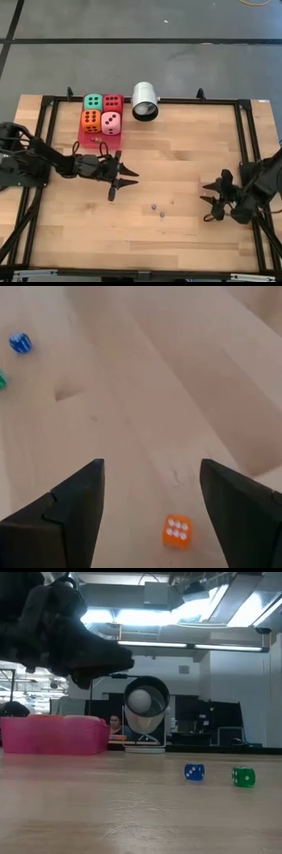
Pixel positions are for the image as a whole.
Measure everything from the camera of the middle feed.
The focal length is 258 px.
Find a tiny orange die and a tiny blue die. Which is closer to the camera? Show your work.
Tiny orange die: pixel (177, 530), depth ~ 13.8 cm
Tiny blue die: pixel (20, 343), depth ~ 23.4 cm
Depths: 13.8 < 23.4
Closer: tiny orange die
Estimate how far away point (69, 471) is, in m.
0.172
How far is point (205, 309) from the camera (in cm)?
23.9
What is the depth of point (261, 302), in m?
0.233
